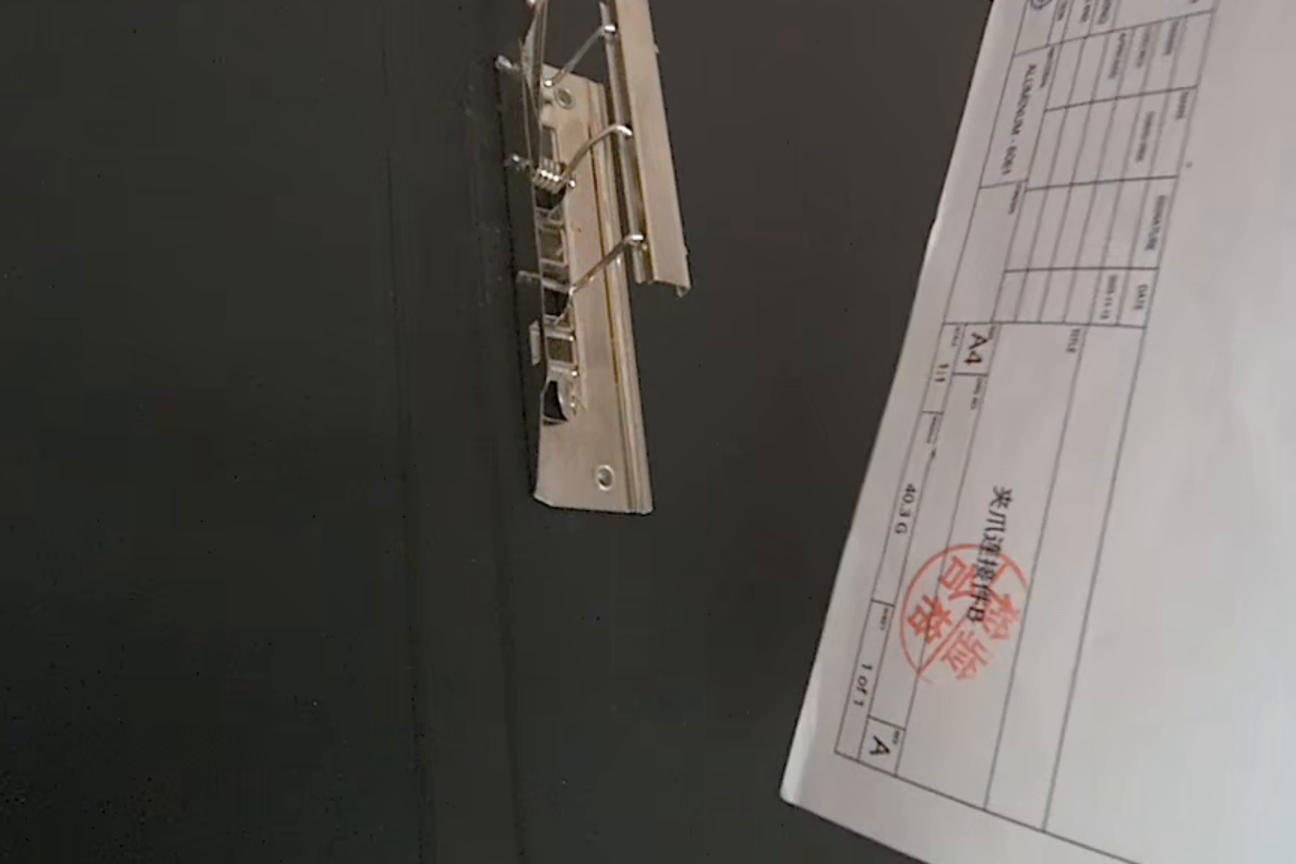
Trimming a strip off just one side edge, which side, right or left, would you crop to cut out the metal clip but keep the red stamp?
left
Suppose the metal clip and the red stamp swapped spots. In the image, which side of the red stamp would the metal clip then be on: left or right?
right
